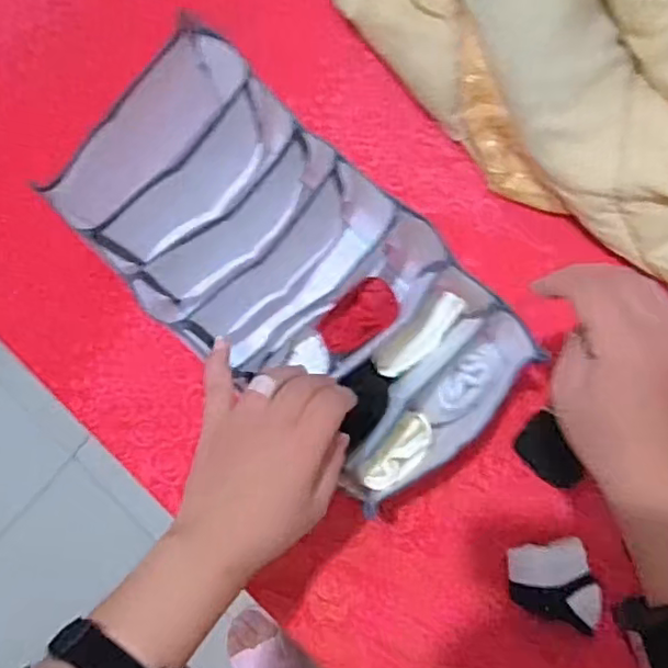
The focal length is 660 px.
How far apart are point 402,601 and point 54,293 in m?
0.41

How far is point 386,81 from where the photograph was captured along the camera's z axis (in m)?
0.60

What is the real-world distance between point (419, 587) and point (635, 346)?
316 millimetres

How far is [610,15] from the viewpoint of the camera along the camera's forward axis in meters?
0.53

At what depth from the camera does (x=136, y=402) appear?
588 mm

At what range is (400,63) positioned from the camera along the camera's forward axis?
1.883ft

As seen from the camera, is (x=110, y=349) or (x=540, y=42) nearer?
(x=540, y=42)

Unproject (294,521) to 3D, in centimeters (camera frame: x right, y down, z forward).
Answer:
(-2.3, 10.8, 37.6)

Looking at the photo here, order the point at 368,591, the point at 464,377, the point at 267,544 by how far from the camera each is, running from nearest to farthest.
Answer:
the point at 267,544, the point at 464,377, the point at 368,591

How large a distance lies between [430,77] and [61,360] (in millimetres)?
405

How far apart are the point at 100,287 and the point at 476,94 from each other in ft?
1.18

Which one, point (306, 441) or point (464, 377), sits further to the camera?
point (464, 377)

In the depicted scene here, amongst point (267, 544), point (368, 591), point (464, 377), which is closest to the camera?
point (267, 544)

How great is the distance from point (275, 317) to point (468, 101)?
0.24m

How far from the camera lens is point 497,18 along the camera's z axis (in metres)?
0.54

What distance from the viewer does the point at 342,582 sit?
56.0 centimetres

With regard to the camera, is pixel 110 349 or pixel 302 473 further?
pixel 110 349

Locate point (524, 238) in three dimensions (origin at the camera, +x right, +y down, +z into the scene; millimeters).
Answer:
(166, -83, 586)

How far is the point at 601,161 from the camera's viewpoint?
1.728ft

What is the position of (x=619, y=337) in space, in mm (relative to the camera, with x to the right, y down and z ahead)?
(142, 2, 336)

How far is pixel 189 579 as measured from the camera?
1.154ft

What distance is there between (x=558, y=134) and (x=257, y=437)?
0.34 m

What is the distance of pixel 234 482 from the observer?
0.38 metres
